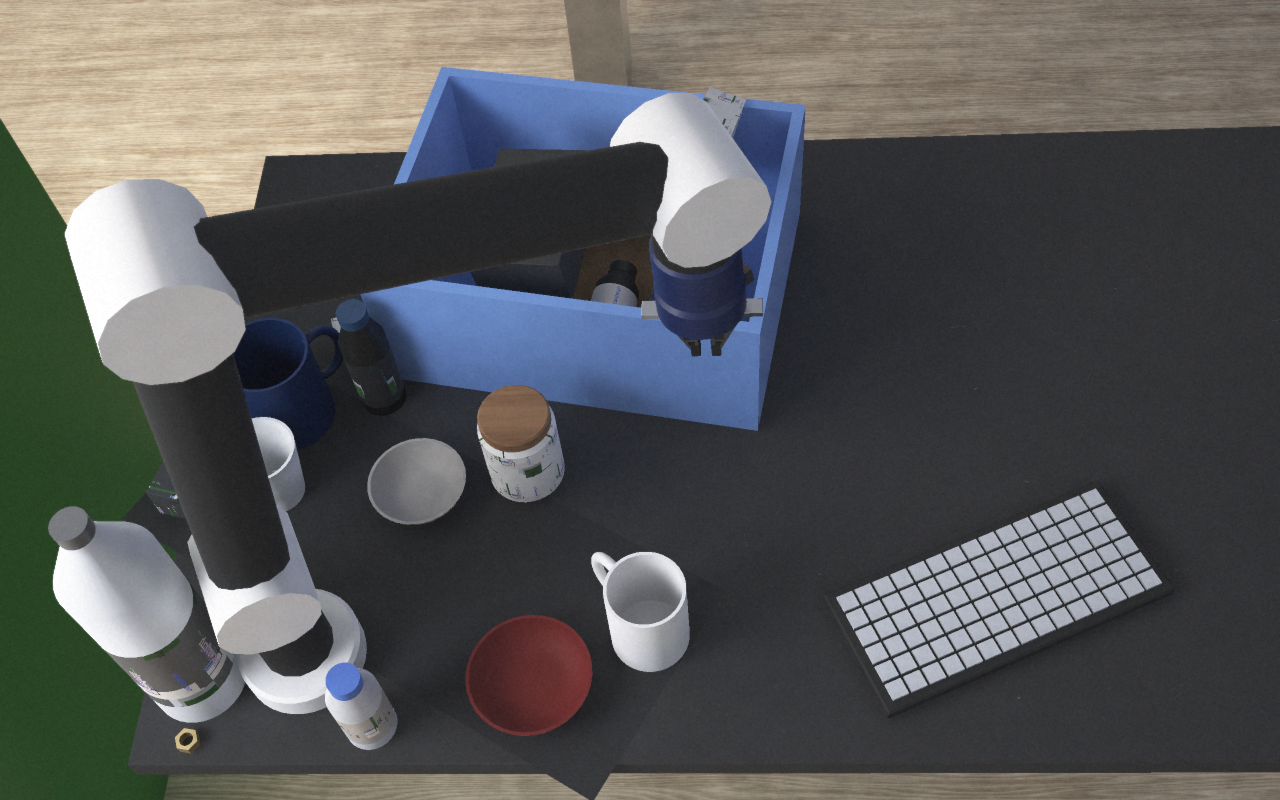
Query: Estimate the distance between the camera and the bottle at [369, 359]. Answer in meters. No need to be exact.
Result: approx. 1.4 m
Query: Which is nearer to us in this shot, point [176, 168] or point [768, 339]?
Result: point [768, 339]
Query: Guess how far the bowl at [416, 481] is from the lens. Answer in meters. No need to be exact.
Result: approx. 1.4 m
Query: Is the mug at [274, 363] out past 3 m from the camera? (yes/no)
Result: no
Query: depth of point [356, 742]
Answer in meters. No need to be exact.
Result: approx. 1.2 m
